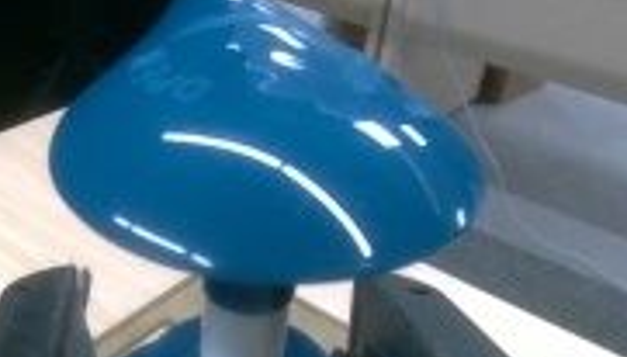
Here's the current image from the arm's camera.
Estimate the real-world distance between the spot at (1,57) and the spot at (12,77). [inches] 2.1 in
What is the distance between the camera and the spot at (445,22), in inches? 66.9 in
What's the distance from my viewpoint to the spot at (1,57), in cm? 129.1 cm
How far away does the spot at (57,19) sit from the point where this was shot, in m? 1.397 m
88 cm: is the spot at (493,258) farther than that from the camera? Yes
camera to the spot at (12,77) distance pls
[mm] 1333 mm
